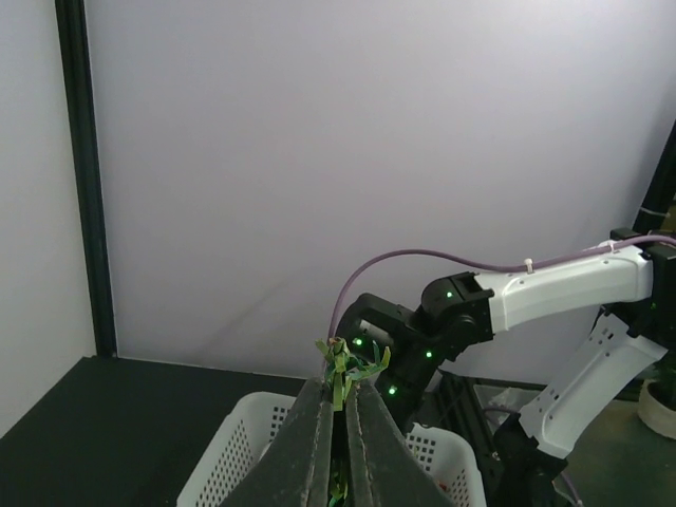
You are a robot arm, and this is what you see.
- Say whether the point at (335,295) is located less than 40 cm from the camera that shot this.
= No
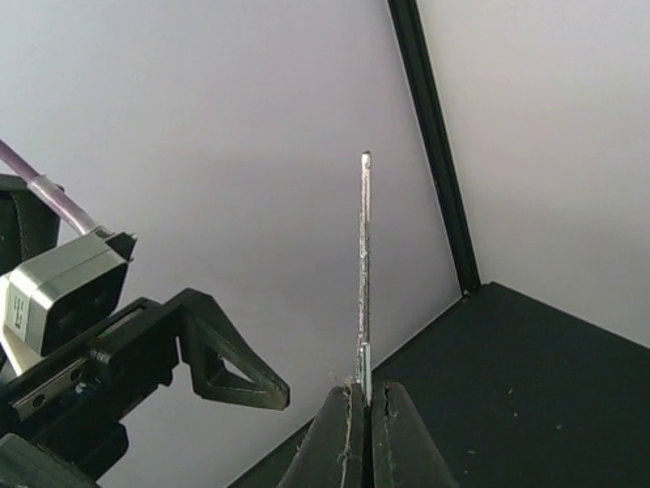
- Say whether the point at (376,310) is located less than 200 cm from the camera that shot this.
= Yes
